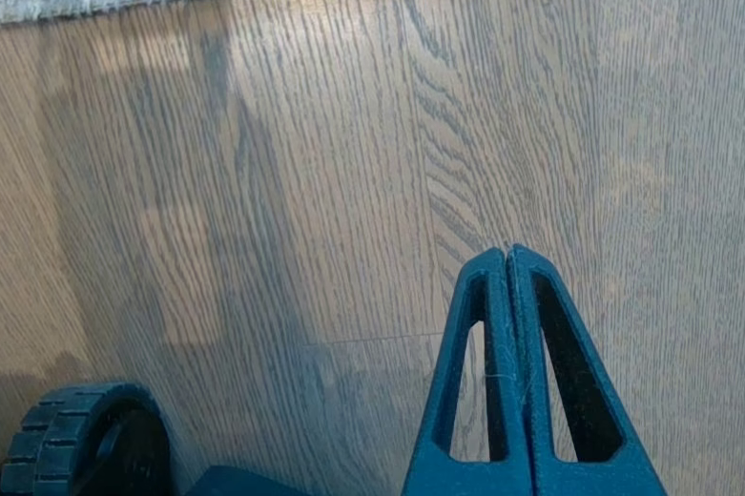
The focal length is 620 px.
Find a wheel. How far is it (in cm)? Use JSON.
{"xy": [88, 445], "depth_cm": 45.5}
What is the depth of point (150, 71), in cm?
43.0
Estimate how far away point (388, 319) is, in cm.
50.4
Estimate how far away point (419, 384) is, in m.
0.529
